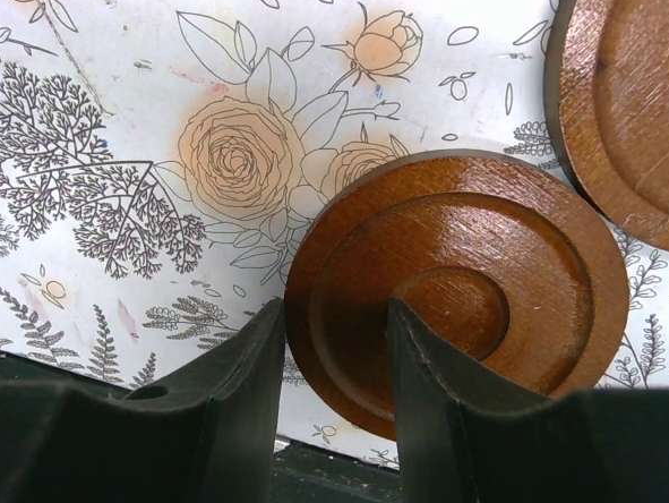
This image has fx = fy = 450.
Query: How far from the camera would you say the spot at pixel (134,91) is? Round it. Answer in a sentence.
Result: The spot at pixel (134,91) has a depth from the camera of 14 centimeters.
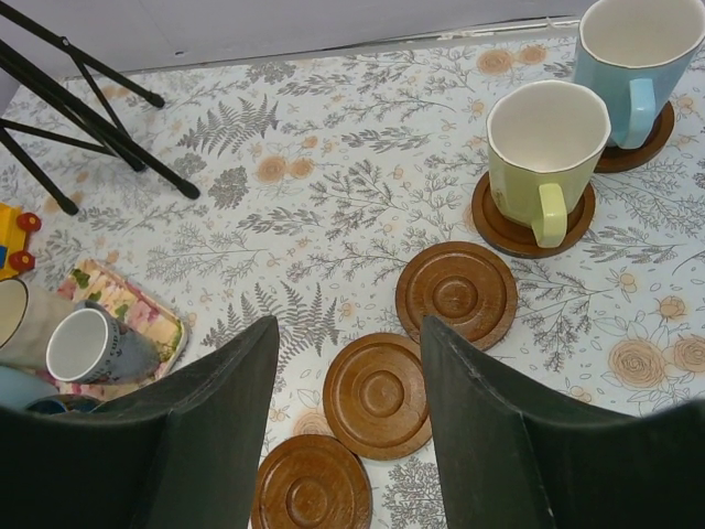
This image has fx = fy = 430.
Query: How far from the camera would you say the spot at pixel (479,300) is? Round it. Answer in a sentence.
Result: The spot at pixel (479,300) has a depth from the camera of 39 centimeters.
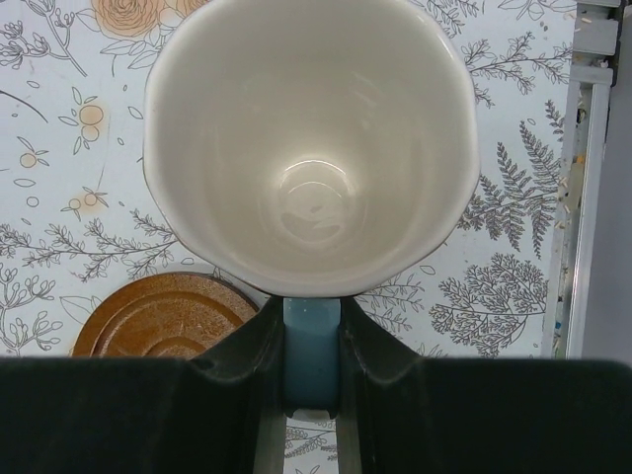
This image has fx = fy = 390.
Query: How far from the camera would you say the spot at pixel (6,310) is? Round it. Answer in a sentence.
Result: The spot at pixel (6,310) has a depth from the camera of 21 centimeters.
